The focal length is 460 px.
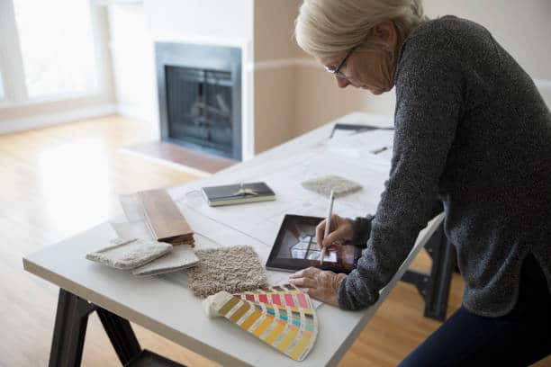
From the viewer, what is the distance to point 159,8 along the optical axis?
12.6ft

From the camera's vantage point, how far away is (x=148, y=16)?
3963mm

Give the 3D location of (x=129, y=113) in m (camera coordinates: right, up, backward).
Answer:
(-1.68, 0.80, -5.30)

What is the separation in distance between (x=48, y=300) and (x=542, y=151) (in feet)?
6.27

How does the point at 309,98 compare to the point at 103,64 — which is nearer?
the point at 309,98

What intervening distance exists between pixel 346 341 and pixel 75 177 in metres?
3.09

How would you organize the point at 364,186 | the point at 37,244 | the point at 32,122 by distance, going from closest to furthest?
the point at 364,186 → the point at 37,244 → the point at 32,122

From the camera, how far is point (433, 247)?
6.04 ft

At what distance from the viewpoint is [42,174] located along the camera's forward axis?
3.43 meters

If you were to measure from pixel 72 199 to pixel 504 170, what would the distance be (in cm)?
282

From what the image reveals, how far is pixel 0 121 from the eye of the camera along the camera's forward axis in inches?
174

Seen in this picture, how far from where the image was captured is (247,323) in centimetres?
77

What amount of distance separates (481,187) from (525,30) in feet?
8.61

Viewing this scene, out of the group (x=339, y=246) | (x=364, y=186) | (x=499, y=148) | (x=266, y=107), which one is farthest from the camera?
(x=266, y=107)

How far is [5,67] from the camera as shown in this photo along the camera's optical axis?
14.4 ft

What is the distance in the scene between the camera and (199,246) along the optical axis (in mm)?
1036

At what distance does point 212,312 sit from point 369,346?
1116mm

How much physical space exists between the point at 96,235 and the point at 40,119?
168 inches

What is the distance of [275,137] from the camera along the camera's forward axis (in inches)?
151

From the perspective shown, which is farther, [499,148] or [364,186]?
[364,186]

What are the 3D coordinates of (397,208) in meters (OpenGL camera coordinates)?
(0.20, -0.04, -0.76)

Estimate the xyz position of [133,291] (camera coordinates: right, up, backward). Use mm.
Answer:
(-266, -203, -864)

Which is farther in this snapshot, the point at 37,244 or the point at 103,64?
the point at 103,64
